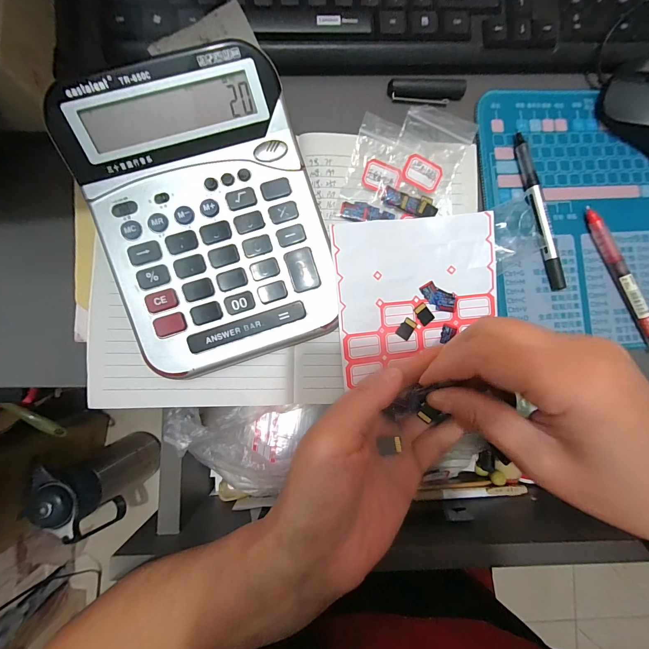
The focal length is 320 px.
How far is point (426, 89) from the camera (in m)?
0.240
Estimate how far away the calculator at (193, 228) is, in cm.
20.1
